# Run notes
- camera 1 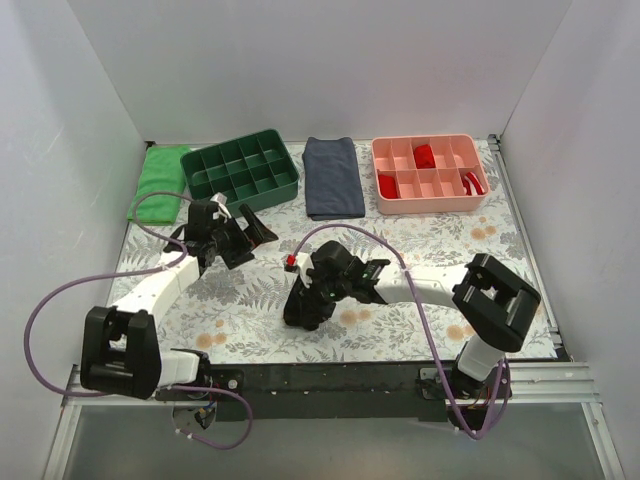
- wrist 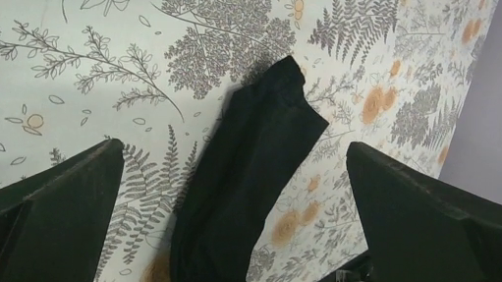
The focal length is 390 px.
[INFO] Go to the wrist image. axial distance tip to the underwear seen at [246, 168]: 6.2 cm
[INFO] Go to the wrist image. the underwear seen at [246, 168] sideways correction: Right by 0.7 cm
